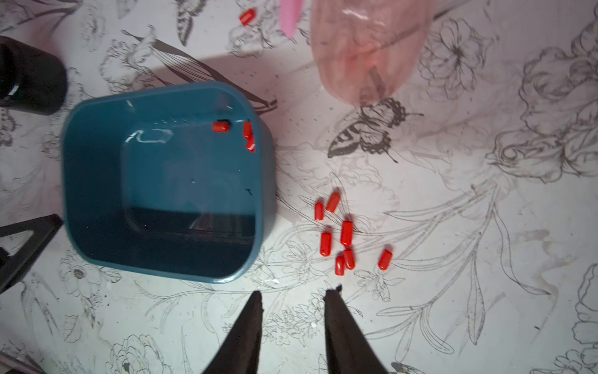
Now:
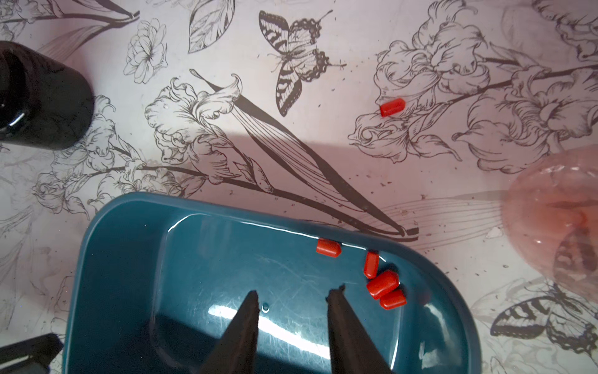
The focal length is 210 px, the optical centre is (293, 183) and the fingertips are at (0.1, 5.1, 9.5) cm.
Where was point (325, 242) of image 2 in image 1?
[218, 123]
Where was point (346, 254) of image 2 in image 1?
[233, 129]
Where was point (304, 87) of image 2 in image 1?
[194, 21]
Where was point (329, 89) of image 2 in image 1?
[210, 17]
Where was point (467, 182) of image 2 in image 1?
[302, 57]
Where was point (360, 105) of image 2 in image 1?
[230, 22]
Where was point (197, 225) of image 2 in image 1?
[144, 140]
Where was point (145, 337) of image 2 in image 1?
[121, 217]
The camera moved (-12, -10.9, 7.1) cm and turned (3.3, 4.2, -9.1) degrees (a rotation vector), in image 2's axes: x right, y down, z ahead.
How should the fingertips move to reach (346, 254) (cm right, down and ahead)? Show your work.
Match in image 1: (233, 129)
Lens distortion: small, but non-square pixels can throw off triangulation
Depth ≈ 17.0 cm
Right of the camera ≈ 4.3 cm
Down from the camera ≈ 5.3 cm
Offset = (right, down, depth) - fingertips = (4.3, 5.3, 17.0) - (0.1, 5.1, 9.5) = (4.2, 0.2, 7.5) cm
Between the fingers? no
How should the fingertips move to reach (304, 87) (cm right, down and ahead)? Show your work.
Match in image 1: (194, 21)
Lens distortion: small
With the camera's turn undone = (194, 21) rotated by (-3.3, -4.2, 9.1) degrees = (206, 20)
Disparity in x = 206 - 304 = -98 px
Pixels from centre = 206 - 293 = -87 px
Depth = (focal length · move right - pixels from centre · move ahead) / disparity = (210 · (-12) - (-87) · 7.1) / (-98) = (-2520 - (-617.7)) / (-98) = -1902.3 / (-98) = 19.4 cm
Right of the camera ≈ 1.0 cm
Down from the camera ≈ -8.2 cm
Offset = (right, down, depth) - fingertips = (1.0, -8.2, 19.4) - (0.1, 5.1, 9.5) = (0.9, -13.3, 9.9) cm
Between the fingers? no
